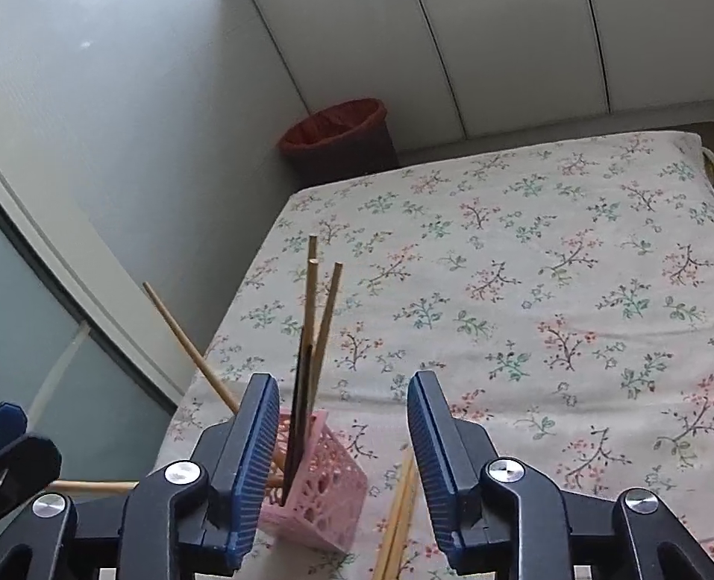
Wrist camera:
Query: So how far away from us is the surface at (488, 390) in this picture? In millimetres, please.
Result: Roughly 367 mm
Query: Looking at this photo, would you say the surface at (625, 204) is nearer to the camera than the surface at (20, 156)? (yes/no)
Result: No
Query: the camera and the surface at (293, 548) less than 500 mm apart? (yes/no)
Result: Yes
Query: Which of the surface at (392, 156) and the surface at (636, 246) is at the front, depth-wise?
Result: The surface at (636, 246)
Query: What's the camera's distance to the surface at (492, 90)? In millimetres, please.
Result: Roughly 1037 mm
